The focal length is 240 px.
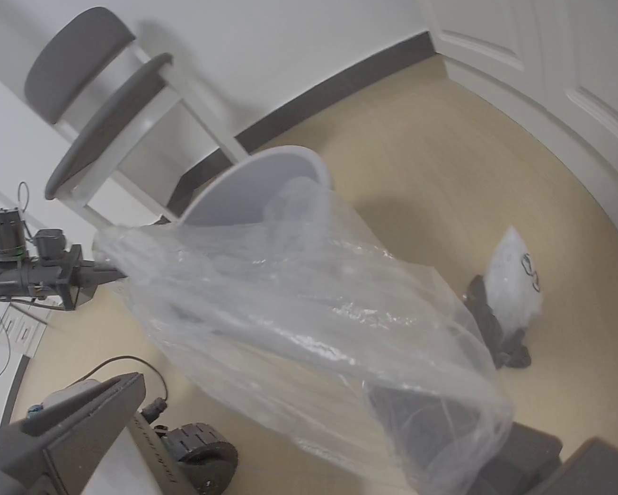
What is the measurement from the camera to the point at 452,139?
0.48 m

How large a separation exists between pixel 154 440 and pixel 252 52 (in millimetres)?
989

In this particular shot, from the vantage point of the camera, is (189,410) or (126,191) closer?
(189,410)

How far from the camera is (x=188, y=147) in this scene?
0.91 metres

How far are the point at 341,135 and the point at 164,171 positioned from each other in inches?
29.29

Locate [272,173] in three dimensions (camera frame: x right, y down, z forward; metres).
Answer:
(-0.043, -0.093, 0.297)

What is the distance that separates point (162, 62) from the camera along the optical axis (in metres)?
0.32

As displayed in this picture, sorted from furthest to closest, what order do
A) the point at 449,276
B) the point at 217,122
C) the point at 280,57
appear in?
the point at 280,57 > the point at 217,122 > the point at 449,276

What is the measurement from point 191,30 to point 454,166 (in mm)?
850

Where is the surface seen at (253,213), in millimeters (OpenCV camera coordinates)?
(-78, -50, 344)

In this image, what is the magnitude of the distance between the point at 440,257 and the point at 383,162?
10.63 inches

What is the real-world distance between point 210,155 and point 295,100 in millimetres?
421

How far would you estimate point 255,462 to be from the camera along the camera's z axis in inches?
11.23

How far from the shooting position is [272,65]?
71.1 centimetres

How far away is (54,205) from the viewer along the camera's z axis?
690 millimetres

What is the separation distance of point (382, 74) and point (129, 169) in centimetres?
96.9

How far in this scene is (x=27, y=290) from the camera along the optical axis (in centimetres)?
18.6

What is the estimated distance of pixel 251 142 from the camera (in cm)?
93.0

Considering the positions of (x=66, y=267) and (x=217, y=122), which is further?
(x=217, y=122)

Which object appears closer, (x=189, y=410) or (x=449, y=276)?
(x=449, y=276)

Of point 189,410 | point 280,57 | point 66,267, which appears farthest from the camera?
point 280,57

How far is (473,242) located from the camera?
13.72 inches

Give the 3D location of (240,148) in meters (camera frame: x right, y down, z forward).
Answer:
(-0.146, -0.224, 0.511)
